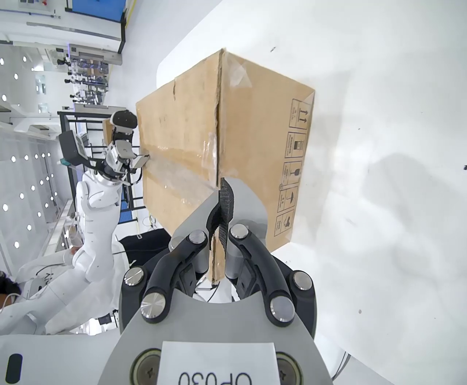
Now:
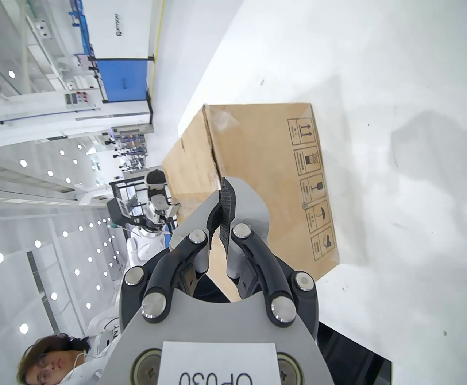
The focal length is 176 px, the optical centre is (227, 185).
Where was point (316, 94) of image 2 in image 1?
[323, 82]
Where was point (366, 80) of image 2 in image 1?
[370, 88]
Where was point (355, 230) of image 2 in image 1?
[313, 217]
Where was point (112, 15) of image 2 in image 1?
out of view
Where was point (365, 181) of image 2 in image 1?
[335, 178]
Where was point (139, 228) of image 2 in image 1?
[95, 172]
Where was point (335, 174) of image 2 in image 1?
[312, 165]
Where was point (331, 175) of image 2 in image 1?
[309, 165]
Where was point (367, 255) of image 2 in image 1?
[316, 239]
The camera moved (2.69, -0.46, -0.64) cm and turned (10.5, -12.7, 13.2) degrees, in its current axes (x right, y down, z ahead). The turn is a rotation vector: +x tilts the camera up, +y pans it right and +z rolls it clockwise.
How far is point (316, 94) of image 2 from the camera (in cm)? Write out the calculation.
Match in image 1: (323, 82)
Lens distortion: too large to triangulate
Depth: about 22.9 cm
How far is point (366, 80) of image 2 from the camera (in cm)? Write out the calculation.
Match in image 1: (370, 88)
Lens distortion: too large to triangulate
Depth: about 17.6 cm
